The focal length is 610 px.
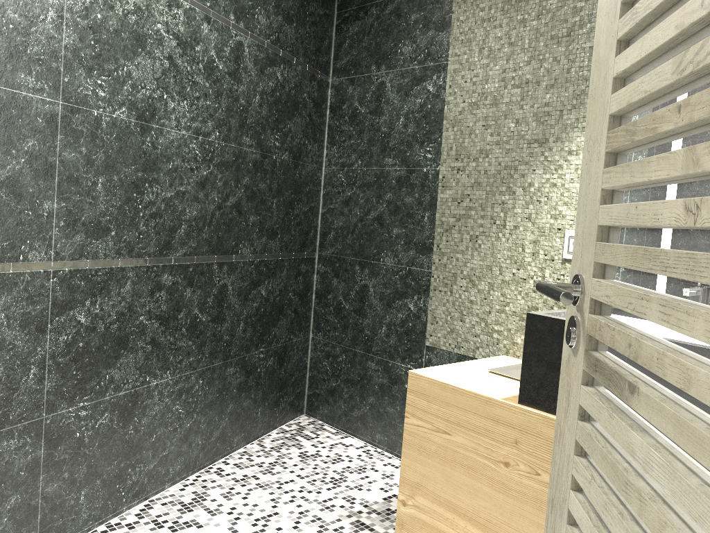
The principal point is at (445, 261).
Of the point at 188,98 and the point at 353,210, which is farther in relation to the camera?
the point at 353,210

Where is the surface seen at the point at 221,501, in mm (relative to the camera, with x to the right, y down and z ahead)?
(-1012, 1078, 2730)

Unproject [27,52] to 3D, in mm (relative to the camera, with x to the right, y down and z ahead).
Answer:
(-1339, -671, 1940)

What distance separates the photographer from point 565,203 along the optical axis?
2.71 meters

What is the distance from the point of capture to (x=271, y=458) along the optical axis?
10.7ft

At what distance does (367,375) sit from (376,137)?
141 cm

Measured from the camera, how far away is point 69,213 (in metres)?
2.15

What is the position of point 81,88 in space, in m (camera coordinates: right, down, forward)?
(-1.29, -0.61, 2.14)

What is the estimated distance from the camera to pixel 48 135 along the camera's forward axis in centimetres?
204

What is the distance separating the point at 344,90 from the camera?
12.4 feet

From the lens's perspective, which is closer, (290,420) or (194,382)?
(194,382)

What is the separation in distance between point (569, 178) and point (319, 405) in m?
2.24

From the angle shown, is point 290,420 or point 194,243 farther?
point 290,420

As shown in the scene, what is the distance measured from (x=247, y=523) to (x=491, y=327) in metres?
1.38

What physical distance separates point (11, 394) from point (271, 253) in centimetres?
158

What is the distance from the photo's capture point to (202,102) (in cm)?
275

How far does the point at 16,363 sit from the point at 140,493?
912 mm

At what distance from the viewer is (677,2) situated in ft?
2.90

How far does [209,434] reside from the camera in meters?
3.06

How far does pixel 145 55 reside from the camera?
2407 millimetres

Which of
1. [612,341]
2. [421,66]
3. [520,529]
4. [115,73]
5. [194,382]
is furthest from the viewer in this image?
[421,66]

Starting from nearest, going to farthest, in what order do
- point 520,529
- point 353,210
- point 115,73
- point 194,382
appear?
1. point 520,529
2. point 115,73
3. point 194,382
4. point 353,210

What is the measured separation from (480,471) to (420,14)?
2.44m
